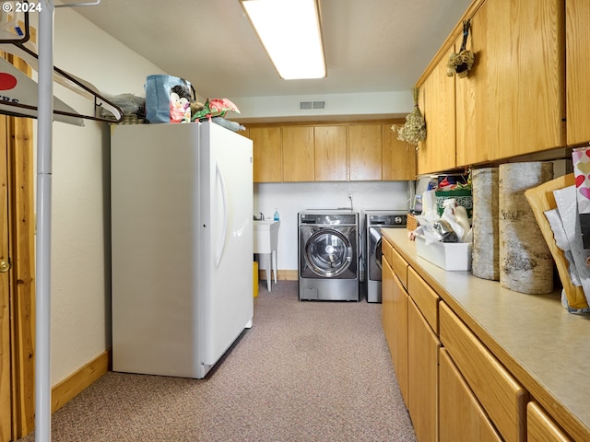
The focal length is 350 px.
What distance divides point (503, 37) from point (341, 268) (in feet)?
9.84

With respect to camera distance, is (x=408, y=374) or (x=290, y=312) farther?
(x=290, y=312)

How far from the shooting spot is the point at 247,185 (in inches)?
115

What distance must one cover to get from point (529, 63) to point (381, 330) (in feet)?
8.23

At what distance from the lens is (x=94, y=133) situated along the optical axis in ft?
7.57

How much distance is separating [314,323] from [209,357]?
1313 mm

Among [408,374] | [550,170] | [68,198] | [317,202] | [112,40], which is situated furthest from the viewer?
[317,202]

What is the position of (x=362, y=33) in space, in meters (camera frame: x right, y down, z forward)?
(0.51, -1.41, 2.62)

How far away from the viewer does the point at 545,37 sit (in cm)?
102

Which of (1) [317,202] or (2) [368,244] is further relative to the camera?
(1) [317,202]

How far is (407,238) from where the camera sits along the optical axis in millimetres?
2580

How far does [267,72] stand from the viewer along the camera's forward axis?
339 cm

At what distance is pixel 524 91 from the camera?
1145 millimetres

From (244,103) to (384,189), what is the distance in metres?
2.19

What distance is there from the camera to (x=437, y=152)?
217 cm

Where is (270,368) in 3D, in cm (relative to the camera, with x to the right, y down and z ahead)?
(-17, 103, 243)

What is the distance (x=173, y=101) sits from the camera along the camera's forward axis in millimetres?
2311

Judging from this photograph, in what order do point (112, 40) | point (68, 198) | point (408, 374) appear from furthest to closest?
point (112, 40)
point (68, 198)
point (408, 374)

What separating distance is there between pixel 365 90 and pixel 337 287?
2.31 metres

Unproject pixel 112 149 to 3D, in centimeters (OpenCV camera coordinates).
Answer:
(-122, -48, 233)

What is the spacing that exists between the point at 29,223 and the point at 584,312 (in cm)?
234

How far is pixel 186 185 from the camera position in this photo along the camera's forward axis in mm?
2227

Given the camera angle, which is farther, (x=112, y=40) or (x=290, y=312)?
(x=290, y=312)
